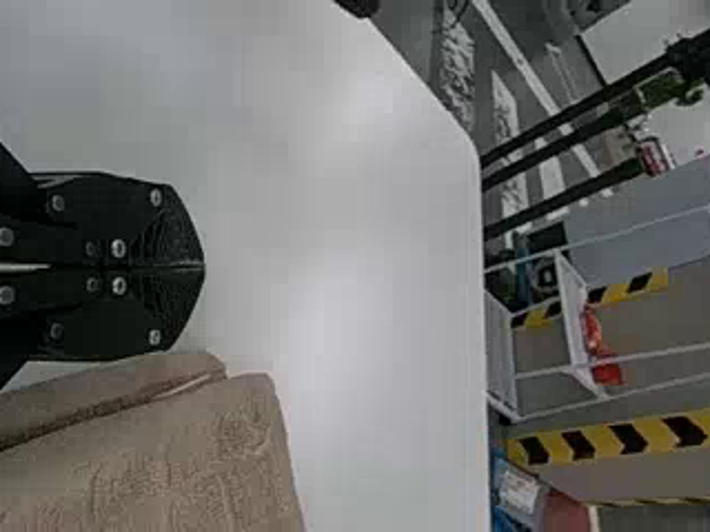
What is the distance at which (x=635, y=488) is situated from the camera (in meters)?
2.122

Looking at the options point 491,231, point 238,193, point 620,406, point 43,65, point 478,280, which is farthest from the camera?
point 491,231

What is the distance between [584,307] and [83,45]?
6.533ft

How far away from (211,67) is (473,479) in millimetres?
389

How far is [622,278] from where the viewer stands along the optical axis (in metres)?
2.114

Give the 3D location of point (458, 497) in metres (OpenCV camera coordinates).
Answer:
(0.082, 0.185, 0.382)

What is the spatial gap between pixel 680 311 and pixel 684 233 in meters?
0.358

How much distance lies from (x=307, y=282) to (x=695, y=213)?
7.292ft

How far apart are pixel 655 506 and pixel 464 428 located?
397.3cm

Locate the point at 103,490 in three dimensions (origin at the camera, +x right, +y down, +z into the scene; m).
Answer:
(-0.099, 0.089, 0.190)

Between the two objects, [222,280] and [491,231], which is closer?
[222,280]

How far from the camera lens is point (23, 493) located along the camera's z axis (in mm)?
172

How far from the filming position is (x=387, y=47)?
2.024 feet

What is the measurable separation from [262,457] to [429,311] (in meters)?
0.239

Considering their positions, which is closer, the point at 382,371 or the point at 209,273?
the point at 209,273

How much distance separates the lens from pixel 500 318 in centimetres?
233.1

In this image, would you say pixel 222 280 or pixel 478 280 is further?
pixel 478 280

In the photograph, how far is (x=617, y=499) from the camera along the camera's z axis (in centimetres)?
228.6

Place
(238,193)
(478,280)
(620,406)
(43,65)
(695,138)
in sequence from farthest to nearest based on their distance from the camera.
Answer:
1. (695,138)
2. (620,406)
3. (478,280)
4. (238,193)
5. (43,65)

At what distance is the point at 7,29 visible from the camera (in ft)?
0.803

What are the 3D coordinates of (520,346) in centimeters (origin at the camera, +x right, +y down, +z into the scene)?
(79.3, 38.9, 229.5)

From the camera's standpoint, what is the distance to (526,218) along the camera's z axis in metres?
2.042

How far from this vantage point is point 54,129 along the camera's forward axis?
24.5 centimetres
